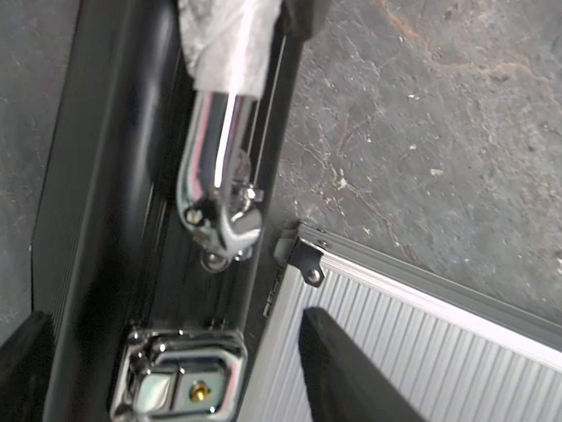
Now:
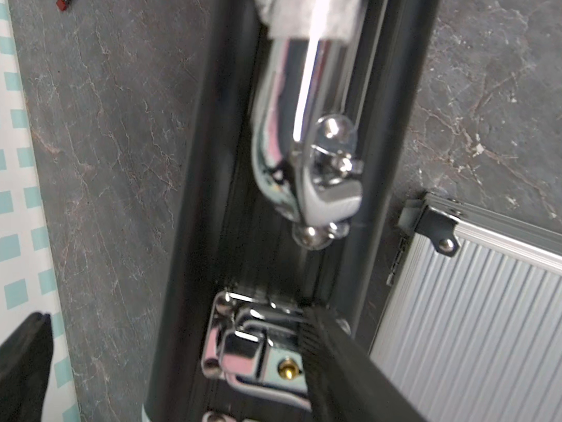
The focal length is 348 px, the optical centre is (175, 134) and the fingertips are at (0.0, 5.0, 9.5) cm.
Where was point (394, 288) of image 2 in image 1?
[269, 319]
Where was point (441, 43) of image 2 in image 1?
[314, 84]
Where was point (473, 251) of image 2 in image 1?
[335, 281]
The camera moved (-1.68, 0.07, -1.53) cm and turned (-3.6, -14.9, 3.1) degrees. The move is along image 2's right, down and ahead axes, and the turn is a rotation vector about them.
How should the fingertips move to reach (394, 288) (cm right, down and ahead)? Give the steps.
Match in image 1: (269, 319)
Lens distortion: small, but non-square pixels can throw off triangulation
Depth ≈ 19.9 cm
Right of the camera ≈ 12.5 cm
Down from the camera ≈ 8.3 cm
Offset = (right, down, depth) − fingertips = (12.5, 8.3, 19.9) − (0.0, 5.0, 9.5) = (12.5, 3.3, 10.4) cm
If I closed now, would that point be between the fingertips? no
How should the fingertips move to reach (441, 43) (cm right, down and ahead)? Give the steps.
Match in image 1: (314, 84)
Lens distortion: small
Without the rotation = (314, 84) rotated by (3.6, 14.9, -3.1) degrees = (433, 40)
Shift in x = 433 − 441 = -8 px, too small to triangulate
Depth ≈ 23.1 cm
Right of the camera ≈ 17.7 cm
Down from the camera ≈ -5.6 cm
Offset = (right, down, depth) − fingertips = (17.7, -5.6, 23.1) − (0.0, 5.0, 9.5) = (17.7, -10.6, 13.6) cm
If I closed now, would that point be between the fingertips? no
